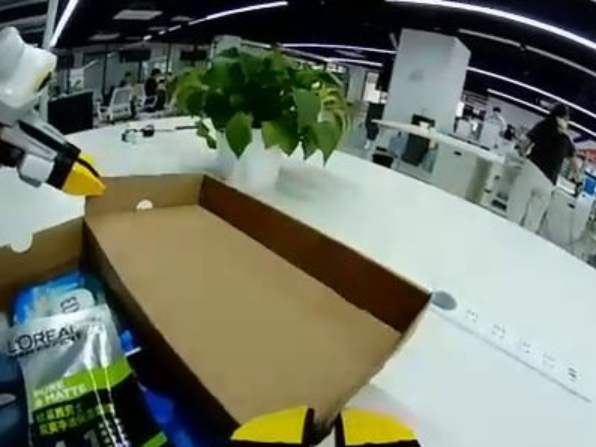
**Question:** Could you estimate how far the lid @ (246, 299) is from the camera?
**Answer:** 8.6 inches, roughly.

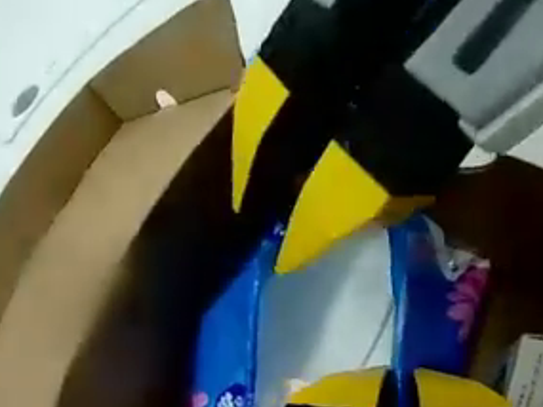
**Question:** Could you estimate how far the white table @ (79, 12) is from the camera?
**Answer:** 16.8 inches, roughly.

